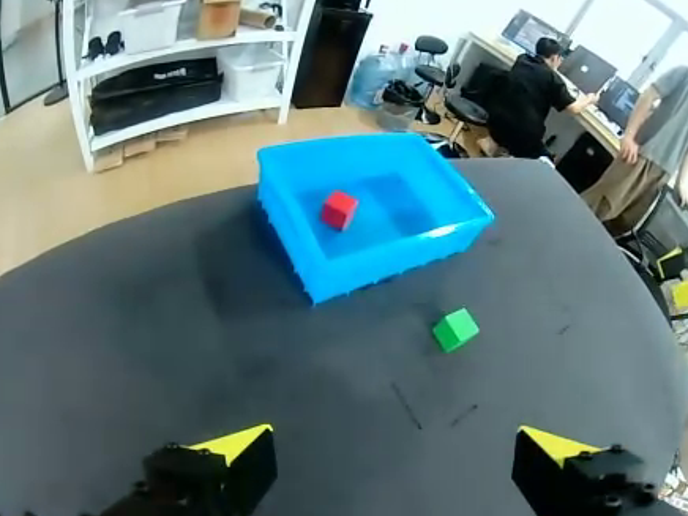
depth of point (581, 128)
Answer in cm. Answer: About 198.8 centimetres.
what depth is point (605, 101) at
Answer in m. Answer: About 1.774 metres.
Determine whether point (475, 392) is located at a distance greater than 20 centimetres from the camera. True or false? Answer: True.
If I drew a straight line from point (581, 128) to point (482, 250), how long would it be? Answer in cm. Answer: About 249.4 centimetres.
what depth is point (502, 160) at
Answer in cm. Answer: About 62.5 centimetres.
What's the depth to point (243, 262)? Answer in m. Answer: About 0.331 metres.
